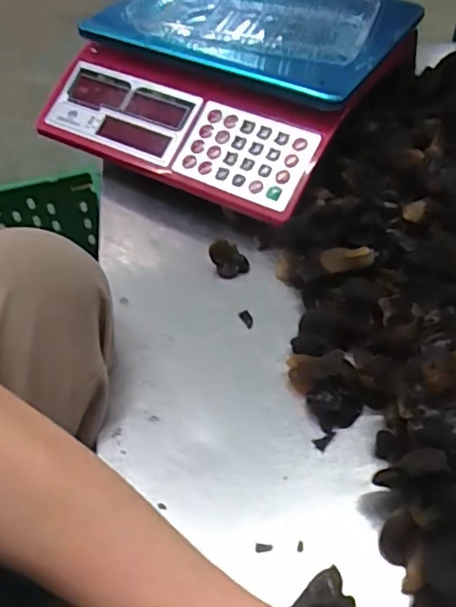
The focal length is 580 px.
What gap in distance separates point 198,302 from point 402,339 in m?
0.168

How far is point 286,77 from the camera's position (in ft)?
1.673

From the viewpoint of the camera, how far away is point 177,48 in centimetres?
53.3

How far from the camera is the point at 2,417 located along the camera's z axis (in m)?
0.251

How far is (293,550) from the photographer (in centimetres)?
34.8

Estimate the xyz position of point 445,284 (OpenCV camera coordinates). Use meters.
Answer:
(0.156, -0.014, 0.413)

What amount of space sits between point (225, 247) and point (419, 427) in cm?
21.6

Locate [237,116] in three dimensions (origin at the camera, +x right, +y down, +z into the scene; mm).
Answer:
(8, -172, 523)

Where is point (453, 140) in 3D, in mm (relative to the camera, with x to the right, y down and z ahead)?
(183, -133, 464)

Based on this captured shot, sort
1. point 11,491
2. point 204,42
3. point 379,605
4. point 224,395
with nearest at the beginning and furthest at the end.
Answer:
point 11,491 < point 379,605 < point 224,395 < point 204,42

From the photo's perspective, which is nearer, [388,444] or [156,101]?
[388,444]

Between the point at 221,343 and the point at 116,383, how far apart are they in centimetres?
8.5

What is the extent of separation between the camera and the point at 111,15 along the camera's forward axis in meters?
0.549

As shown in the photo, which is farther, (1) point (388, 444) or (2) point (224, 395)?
(2) point (224, 395)

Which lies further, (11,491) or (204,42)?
(204,42)

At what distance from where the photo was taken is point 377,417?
0.406 metres

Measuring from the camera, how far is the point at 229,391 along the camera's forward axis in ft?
1.383

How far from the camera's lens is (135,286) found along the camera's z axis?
0.495 m

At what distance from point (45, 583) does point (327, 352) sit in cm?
24.9

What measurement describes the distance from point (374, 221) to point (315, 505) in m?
0.225

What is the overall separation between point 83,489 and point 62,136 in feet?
1.401

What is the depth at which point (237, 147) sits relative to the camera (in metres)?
0.517

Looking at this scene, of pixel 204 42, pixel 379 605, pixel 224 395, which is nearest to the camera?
pixel 379 605
